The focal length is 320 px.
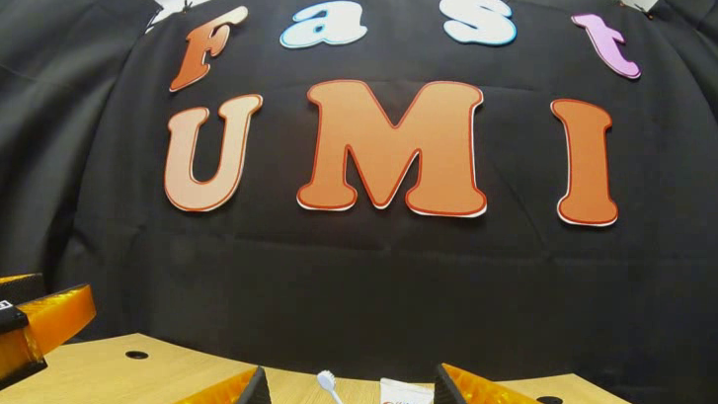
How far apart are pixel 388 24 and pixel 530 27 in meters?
0.38

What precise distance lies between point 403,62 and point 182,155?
613 millimetres

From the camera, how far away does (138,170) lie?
30.62 inches

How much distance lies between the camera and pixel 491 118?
58.2 cm

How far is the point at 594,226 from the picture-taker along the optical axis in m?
0.51

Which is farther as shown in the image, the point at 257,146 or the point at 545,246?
the point at 257,146

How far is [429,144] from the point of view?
1.935 ft

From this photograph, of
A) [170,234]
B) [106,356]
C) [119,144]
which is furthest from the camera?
[119,144]

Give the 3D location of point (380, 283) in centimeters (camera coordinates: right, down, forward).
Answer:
(4.2, 17.4, 57.7)

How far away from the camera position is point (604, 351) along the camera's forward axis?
17.95 inches

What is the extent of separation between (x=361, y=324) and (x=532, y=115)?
59.9 centimetres

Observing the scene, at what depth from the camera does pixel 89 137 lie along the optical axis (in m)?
0.76

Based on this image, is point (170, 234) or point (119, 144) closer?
point (170, 234)

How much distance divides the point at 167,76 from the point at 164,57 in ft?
0.43

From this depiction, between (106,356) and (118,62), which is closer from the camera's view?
(106,356)

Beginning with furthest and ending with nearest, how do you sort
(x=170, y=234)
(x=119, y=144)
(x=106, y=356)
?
(x=119, y=144) > (x=170, y=234) > (x=106, y=356)

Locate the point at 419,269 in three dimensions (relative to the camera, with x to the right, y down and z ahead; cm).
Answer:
(11.2, 13.9, 56.6)

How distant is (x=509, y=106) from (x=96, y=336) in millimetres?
1203

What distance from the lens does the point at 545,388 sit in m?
0.43

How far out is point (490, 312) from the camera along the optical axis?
0.53m

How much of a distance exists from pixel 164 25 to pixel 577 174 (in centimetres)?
147.6

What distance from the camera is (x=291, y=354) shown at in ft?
1.93

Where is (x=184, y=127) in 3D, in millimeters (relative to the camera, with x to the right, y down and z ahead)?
(-480, -248, 767)
